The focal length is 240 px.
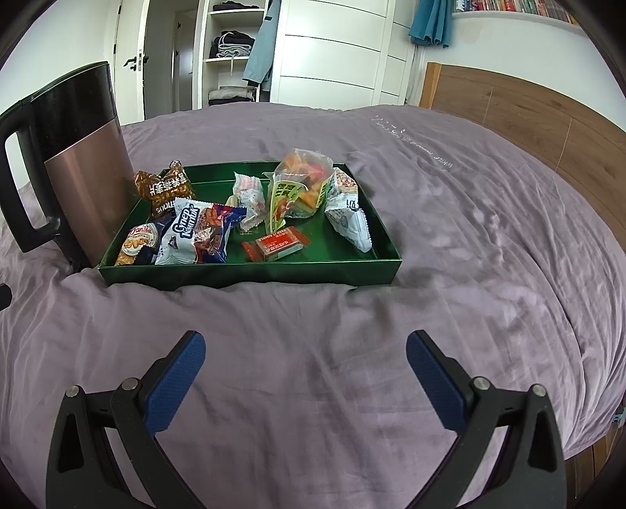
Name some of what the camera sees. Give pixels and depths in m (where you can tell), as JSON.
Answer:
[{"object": "kettle", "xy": [74, 165]}, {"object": "brown bag", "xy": [164, 190], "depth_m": 0.230}, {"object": "wooden headboard", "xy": [528, 114]}, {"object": "green tray", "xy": [250, 274], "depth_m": 0.200}, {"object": "small red bar", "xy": [276, 245], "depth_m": 0.236}]

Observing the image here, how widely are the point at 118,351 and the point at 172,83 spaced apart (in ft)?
11.786

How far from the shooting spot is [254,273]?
200 mm

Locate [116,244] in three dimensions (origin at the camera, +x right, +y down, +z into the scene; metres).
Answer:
(-0.205, -0.018, 0.201)

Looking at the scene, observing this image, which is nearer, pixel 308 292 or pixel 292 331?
pixel 292 331

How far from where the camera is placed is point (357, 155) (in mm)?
416

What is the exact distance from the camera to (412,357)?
0.096m

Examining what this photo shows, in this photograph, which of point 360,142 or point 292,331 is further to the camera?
point 360,142

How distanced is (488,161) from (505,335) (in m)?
0.442

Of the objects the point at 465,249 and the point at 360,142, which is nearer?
the point at 465,249

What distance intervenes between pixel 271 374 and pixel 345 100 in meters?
1.659

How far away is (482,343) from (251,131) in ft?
2.000

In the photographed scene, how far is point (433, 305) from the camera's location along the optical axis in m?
0.183

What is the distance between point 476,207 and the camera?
1.118ft

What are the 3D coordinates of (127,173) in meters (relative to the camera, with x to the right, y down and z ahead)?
(-0.220, -0.110, 0.223)

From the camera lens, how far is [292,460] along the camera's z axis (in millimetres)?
106

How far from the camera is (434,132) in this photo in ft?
1.966

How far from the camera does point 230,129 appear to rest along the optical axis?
54.0 cm
